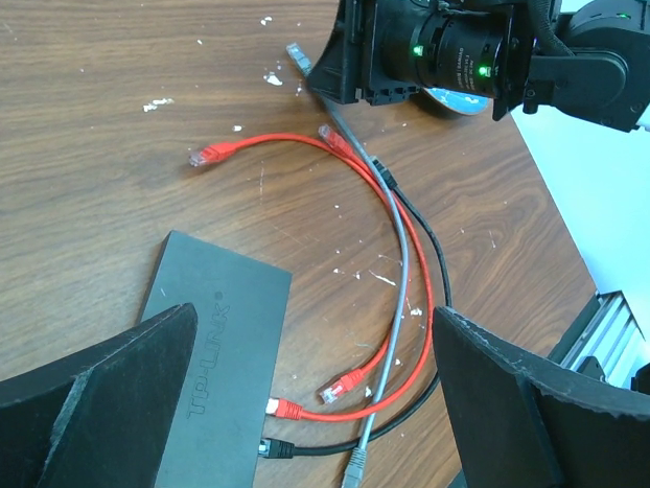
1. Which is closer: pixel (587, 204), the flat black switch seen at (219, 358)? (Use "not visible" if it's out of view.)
The flat black switch seen at (219, 358).
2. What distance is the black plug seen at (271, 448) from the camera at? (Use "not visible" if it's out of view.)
Approximately 0.290 m.
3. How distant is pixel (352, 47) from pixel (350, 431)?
Approximately 0.326 m.
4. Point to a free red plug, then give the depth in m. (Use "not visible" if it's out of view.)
(340, 390), 0.340 m
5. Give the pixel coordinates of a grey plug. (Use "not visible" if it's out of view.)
(354, 473)
